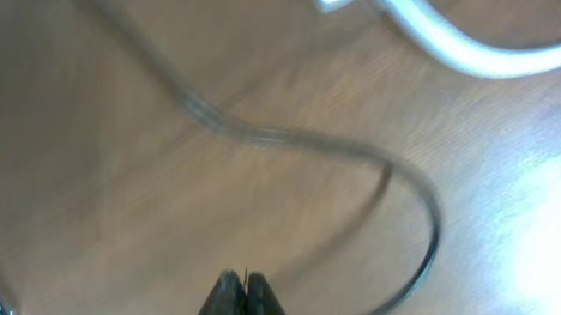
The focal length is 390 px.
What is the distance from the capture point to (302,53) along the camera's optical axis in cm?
24.7

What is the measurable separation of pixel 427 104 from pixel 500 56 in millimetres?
48

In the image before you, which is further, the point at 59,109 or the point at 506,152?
the point at 59,109

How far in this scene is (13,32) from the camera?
0.267 meters

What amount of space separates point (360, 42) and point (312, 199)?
0.102 metres

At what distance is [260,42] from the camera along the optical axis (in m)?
0.249

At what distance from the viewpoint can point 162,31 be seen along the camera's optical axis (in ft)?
0.837

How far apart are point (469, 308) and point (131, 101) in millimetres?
254

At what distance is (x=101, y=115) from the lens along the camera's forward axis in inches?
10.37

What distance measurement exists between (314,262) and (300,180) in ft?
0.178

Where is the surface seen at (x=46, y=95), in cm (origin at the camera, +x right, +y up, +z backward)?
(-17.0, 4.5, -26.7)

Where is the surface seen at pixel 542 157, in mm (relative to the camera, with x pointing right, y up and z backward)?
(151, 0, -238)

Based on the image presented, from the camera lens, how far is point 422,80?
24.1 centimetres

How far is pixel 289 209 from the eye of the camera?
25.4 centimetres

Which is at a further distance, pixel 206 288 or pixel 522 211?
pixel 206 288

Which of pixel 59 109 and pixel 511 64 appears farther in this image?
pixel 59 109

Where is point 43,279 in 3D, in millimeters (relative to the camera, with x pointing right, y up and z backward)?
(-177, -92, -276)

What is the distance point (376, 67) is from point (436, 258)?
122mm

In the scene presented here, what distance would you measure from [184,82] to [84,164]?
0.310 ft

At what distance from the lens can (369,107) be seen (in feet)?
0.804

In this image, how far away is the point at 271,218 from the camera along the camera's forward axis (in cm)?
25.6
